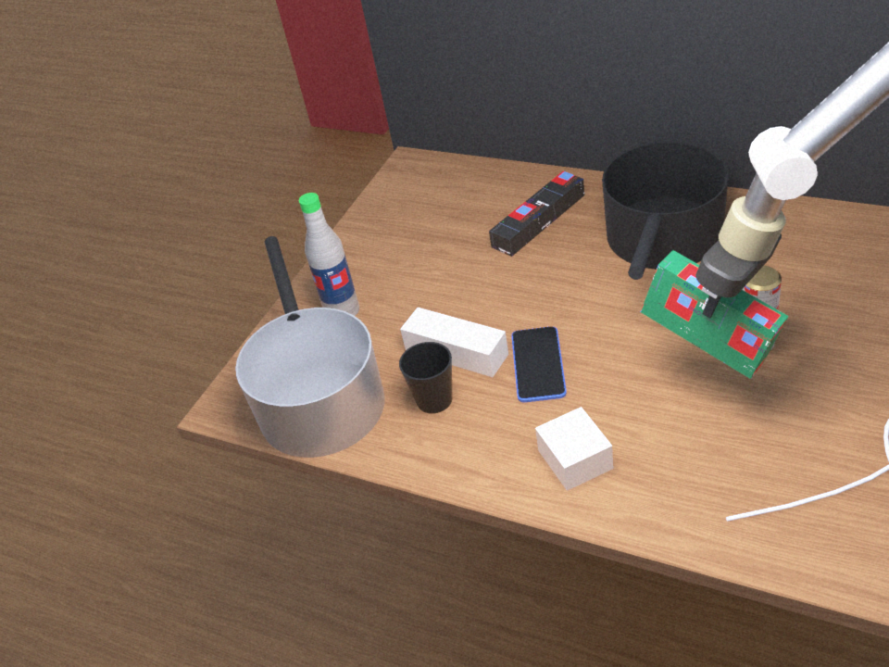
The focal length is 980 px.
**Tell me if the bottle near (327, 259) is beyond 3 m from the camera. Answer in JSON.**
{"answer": false}

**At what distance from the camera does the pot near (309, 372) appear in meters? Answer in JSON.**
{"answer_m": 1.55}

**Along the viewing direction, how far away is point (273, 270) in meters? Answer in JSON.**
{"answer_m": 1.55}

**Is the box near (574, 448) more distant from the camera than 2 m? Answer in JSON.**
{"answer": false}

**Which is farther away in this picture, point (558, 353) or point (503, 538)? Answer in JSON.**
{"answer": "point (503, 538)"}

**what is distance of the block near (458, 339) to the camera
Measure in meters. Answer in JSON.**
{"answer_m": 1.49}

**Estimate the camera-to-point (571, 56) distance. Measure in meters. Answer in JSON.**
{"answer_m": 1.69}

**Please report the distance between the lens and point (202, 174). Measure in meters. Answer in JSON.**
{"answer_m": 3.66}

